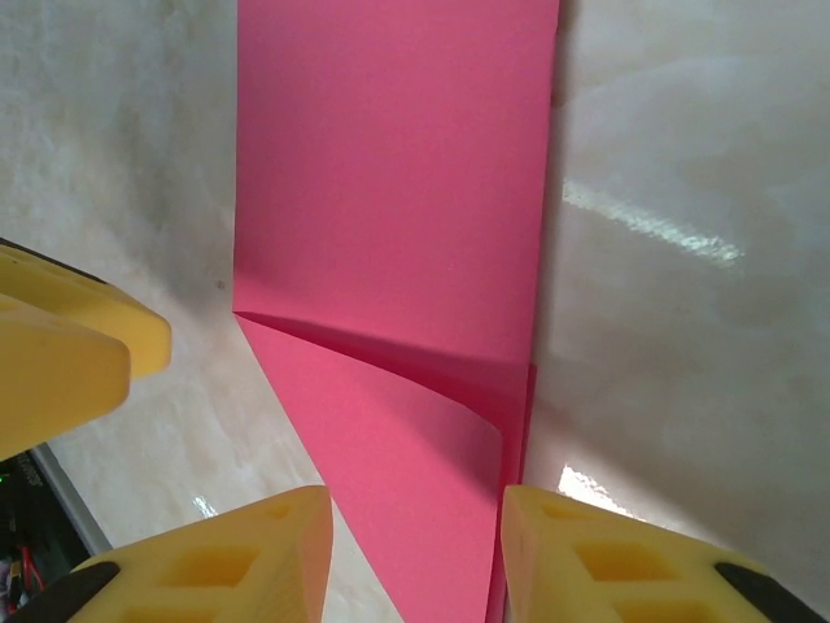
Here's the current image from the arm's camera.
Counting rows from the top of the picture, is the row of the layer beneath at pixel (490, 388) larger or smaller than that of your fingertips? The row number is smaller for the layer beneath at pixel (490, 388).
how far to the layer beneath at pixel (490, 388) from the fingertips That's about 0.038 m.
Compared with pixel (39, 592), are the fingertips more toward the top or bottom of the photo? The fingertips are nearer the top of the photo than pixel (39, 592).
